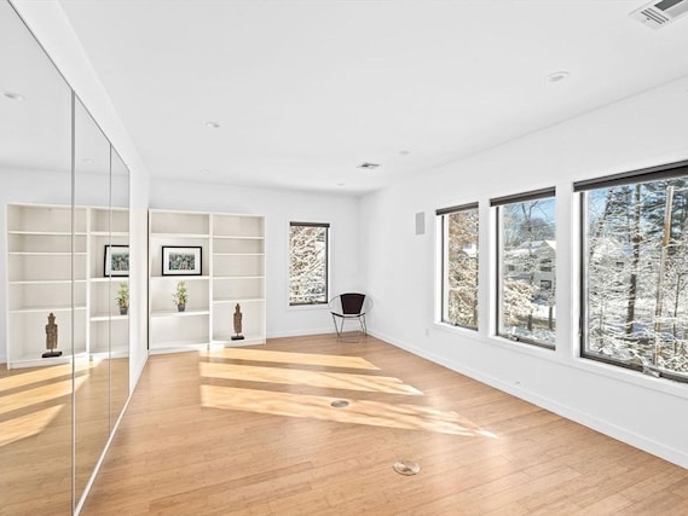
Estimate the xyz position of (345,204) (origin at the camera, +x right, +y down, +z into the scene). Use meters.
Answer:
(0.03, -0.99, 7.07)

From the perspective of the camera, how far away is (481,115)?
321cm

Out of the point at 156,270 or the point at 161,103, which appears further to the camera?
the point at 156,270

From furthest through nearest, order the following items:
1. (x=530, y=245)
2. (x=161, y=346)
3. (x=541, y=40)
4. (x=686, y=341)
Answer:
1. (x=161, y=346)
2. (x=530, y=245)
3. (x=686, y=341)
4. (x=541, y=40)

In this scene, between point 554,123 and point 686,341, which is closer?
point 686,341

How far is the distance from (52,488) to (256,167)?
3977mm

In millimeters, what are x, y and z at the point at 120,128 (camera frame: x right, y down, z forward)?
(-1939, -1122, 3293)

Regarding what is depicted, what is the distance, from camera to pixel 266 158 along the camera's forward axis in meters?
4.59

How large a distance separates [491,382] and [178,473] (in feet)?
10.3

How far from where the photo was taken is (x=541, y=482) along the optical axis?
7.76 ft

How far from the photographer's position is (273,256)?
21.4ft

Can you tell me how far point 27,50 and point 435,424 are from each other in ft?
11.2

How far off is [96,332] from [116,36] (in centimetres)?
170

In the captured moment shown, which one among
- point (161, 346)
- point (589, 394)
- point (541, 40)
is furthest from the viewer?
point (161, 346)

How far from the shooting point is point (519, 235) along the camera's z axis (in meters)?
3.96

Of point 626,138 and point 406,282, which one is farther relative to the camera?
point 406,282

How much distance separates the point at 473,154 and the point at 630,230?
184 centimetres

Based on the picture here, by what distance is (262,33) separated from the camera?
2080 mm

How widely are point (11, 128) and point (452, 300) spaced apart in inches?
180

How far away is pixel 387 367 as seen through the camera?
15.8 ft

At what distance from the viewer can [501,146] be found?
3.99 m

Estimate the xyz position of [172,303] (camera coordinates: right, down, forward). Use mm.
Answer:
(-2586, 693, 5720)

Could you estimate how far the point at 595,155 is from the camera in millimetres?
3083
